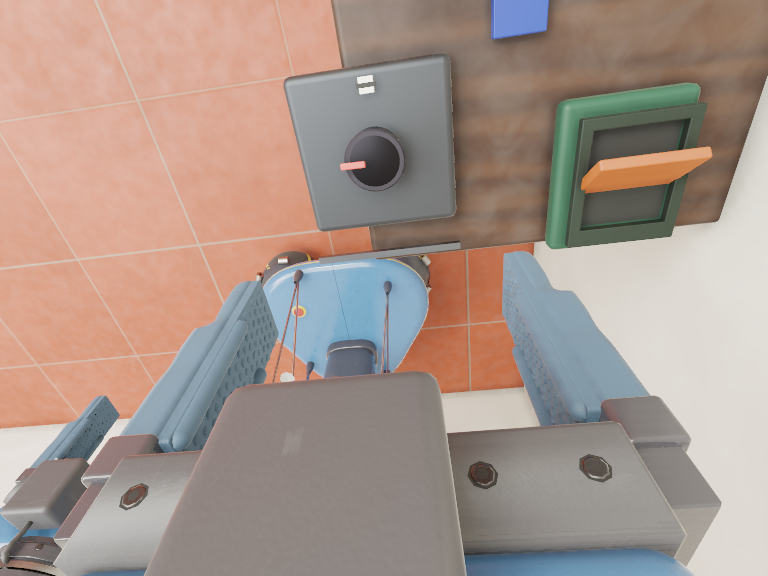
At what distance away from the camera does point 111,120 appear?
1.244 meters

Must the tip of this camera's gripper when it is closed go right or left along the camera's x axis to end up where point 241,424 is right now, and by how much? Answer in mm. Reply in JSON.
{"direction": "left", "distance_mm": 19}

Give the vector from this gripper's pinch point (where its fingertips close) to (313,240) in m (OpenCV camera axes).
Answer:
(-0.263, -0.181, 1.294)

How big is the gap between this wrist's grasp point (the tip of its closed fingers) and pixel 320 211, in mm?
406

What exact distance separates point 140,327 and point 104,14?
1145mm

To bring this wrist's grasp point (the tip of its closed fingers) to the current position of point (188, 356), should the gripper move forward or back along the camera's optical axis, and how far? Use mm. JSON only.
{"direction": "back", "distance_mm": 41}

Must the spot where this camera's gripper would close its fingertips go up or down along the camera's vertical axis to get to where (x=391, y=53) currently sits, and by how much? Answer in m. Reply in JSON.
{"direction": "up", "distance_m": 0.284}

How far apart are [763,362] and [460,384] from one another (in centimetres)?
136.8

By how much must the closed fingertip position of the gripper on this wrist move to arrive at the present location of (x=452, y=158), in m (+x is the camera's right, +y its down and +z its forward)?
(0.089, -0.170, 0.343)

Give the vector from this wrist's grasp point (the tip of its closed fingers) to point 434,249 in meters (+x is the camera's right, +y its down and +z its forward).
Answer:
(0.073, -0.059, 0.403)

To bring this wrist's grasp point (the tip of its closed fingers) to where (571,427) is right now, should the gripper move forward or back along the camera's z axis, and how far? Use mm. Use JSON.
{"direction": "back", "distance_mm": 89}

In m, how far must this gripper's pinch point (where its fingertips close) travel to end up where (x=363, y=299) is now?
1.107

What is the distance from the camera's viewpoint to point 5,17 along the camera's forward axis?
110.5 centimetres

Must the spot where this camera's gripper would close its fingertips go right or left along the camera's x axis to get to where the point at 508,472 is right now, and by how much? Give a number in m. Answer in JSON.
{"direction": "right", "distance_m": 0.021}

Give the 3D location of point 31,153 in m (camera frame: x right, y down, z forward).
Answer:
(-1.184, -0.452, 1.304)

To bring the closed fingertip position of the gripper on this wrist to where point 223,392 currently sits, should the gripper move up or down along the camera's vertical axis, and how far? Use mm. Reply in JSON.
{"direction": "down", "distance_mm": 28}

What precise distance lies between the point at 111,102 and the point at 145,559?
1.547m

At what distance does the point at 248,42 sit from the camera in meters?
1.125

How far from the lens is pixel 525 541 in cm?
5.5

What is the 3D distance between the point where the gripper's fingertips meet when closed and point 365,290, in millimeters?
1088
